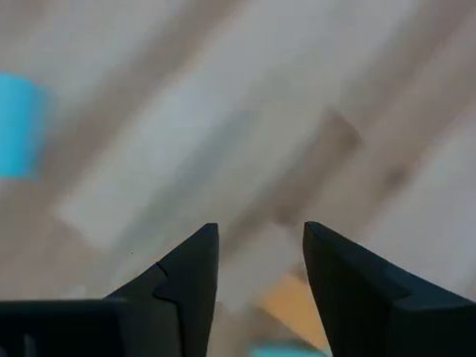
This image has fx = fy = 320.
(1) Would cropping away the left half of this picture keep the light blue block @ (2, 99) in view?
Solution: no
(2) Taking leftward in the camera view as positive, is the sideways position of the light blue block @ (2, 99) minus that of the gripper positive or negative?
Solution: positive
